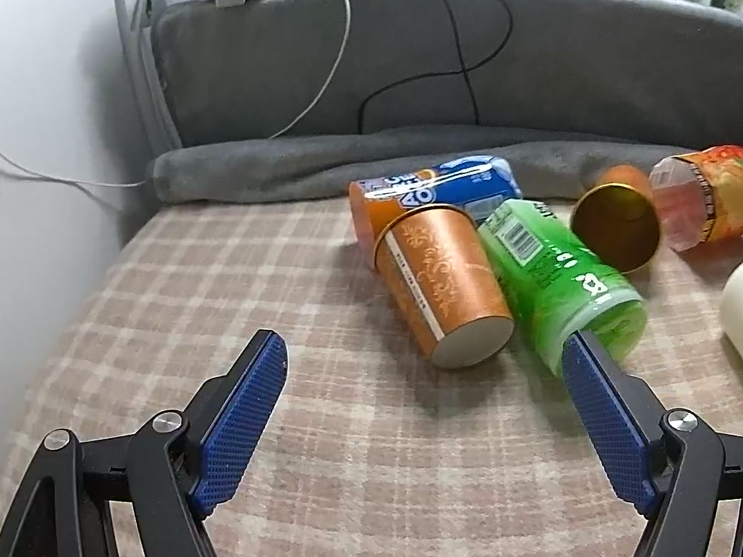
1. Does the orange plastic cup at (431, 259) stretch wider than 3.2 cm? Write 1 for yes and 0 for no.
1
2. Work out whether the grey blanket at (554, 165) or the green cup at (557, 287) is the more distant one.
The grey blanket.
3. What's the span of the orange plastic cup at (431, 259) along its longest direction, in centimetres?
Approx. 10.0 cm.
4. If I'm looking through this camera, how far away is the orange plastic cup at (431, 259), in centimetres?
Approx. 24.1 cm.
